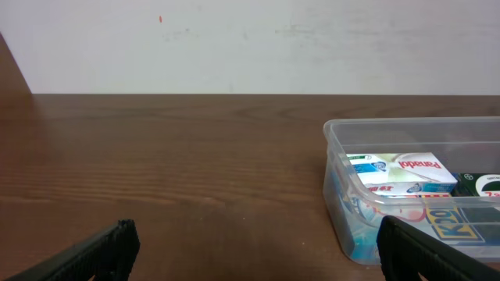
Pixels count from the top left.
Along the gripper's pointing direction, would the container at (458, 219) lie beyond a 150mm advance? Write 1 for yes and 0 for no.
0

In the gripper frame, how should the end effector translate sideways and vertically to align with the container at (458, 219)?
It's 17.5cm to the right and 8.0cm down.

